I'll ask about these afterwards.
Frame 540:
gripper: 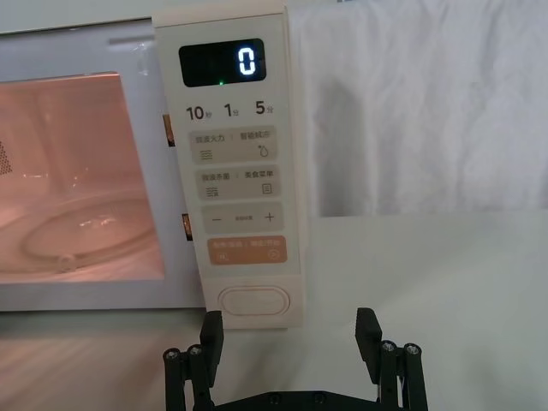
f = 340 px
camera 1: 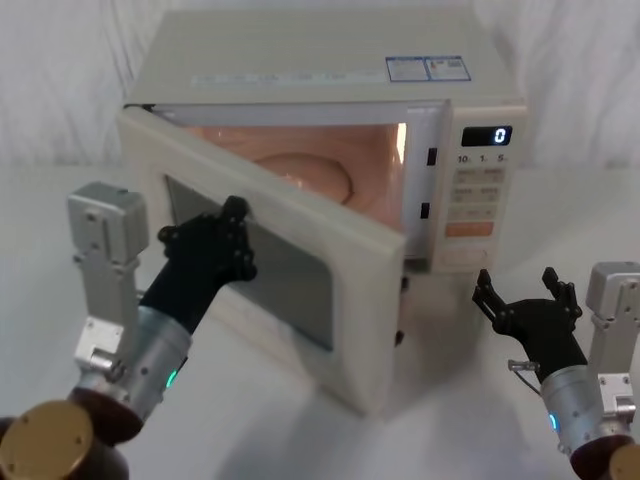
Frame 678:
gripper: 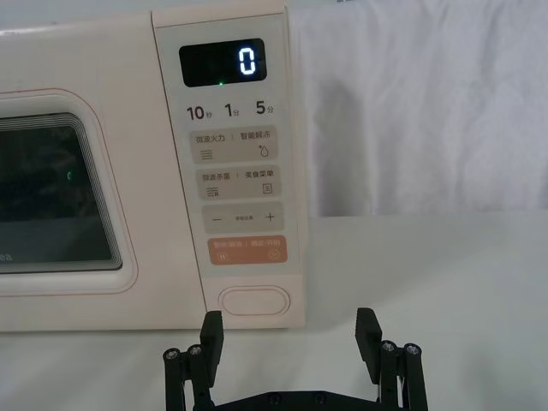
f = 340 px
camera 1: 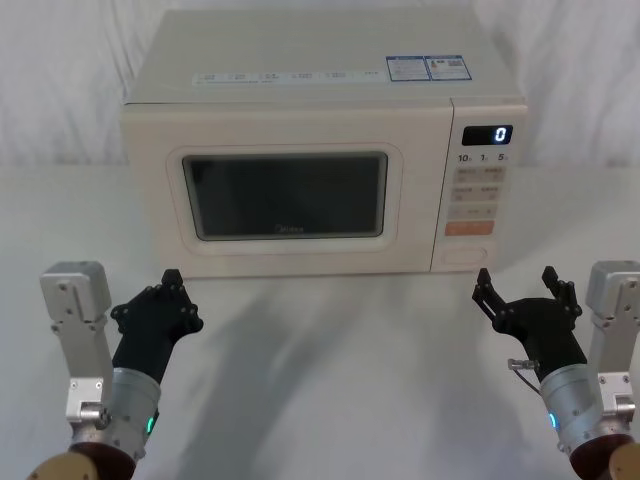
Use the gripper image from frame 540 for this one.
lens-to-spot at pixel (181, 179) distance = 23.6 cm
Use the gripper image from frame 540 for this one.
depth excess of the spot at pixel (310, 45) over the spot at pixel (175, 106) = 28.5 cm
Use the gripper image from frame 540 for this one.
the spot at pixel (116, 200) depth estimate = 50.8 cm
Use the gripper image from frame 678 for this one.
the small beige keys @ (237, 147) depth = 22.4 cm
